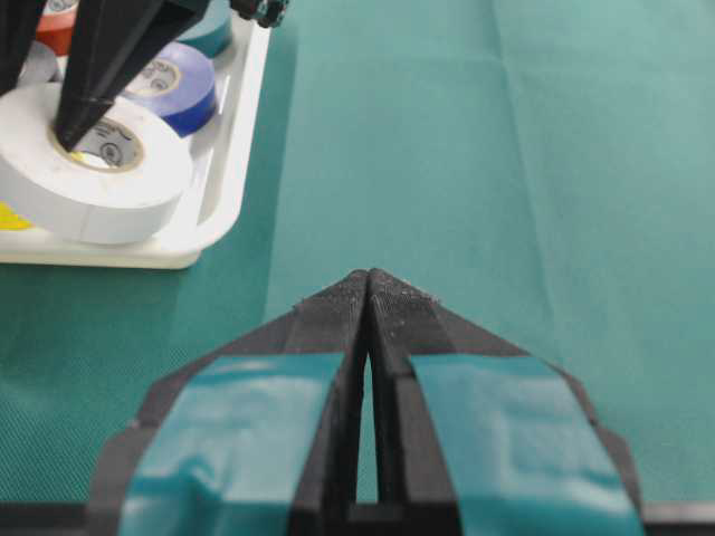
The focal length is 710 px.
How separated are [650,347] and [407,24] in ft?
1.00

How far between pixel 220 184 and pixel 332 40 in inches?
7.91

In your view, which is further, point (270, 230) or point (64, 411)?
point (270, 230)

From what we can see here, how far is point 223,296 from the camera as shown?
1.112ft

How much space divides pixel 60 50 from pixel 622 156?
1.169ft

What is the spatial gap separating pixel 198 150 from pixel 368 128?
0.338 feet

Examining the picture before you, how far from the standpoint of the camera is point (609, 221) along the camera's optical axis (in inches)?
15.38

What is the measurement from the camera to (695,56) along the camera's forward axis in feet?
1.70

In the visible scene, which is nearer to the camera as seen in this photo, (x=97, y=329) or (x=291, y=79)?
(x=97, y=329)

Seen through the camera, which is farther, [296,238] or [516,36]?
[516,36]

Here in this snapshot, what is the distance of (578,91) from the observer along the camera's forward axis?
0.48 meters

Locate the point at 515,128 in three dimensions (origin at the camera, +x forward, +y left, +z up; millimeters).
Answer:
(443, -107, 84)

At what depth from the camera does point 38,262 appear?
325 millimetres

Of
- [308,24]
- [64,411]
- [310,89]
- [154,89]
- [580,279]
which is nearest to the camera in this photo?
[64,411]

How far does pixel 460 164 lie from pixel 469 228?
0.174 feet

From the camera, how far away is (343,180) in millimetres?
400

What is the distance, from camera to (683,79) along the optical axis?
494 mm

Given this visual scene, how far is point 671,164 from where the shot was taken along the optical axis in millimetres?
428

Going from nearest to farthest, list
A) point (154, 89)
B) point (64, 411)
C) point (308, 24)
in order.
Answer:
1. point (64, 411)
2. point (154, 89)
3. point (308, 24)

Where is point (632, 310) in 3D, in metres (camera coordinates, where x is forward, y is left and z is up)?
(0.348, -0.141, -0.023)

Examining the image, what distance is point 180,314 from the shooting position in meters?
0.33

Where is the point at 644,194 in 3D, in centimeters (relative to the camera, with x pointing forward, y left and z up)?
(40.8, -17.2, 4.0)

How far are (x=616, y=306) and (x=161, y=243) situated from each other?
219 mm
